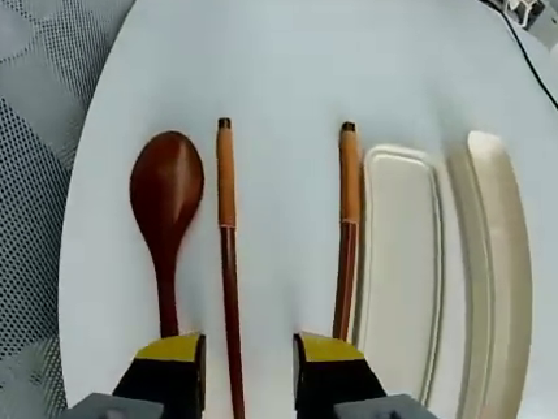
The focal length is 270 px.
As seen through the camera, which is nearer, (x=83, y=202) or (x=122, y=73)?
(x=83, y=202)

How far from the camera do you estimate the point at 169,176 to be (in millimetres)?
127

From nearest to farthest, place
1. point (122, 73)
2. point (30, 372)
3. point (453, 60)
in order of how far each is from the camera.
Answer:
point (30, 372) < point (122, 73) < point (453, 60)

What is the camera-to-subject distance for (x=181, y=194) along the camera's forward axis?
0.13 m

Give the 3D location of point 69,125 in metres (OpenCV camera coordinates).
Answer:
(-0.155, -0.065, 0.155)

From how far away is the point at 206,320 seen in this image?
121mm

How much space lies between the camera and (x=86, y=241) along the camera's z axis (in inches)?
4.88

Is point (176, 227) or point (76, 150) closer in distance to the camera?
point (176, 227)

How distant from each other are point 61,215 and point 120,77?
0.11m

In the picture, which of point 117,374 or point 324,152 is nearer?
point 117,374

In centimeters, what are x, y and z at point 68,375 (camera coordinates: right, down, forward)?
(-11.5, 9.5, 9.9)

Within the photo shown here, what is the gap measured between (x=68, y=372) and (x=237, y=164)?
6.18 inches

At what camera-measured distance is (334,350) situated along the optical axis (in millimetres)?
91

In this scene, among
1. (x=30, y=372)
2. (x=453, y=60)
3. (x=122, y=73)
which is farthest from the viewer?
(x=453, y=60)

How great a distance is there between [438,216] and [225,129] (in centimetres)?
13.8

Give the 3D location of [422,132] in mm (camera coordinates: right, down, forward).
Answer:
(102, -54, 170)

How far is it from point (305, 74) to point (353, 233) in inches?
4.34

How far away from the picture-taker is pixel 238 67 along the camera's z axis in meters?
0.17

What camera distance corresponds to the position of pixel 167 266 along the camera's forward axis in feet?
0.39

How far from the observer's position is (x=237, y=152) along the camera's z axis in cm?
14.9

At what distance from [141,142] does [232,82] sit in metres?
0.07

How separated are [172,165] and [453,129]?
19.9 centimetres

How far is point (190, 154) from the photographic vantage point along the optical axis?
0.14 meters
